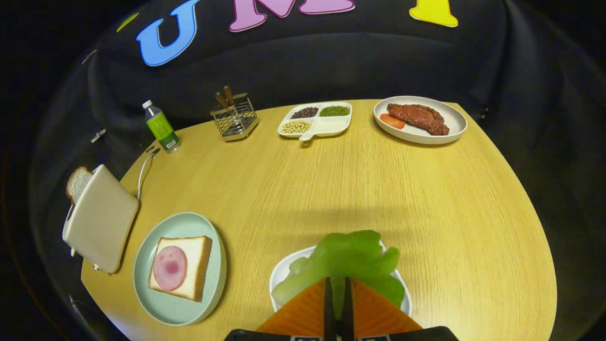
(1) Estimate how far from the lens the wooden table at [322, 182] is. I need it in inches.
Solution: 13.3
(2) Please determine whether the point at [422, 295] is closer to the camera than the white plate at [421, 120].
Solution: Yes
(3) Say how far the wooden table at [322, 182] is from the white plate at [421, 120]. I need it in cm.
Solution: 25.4
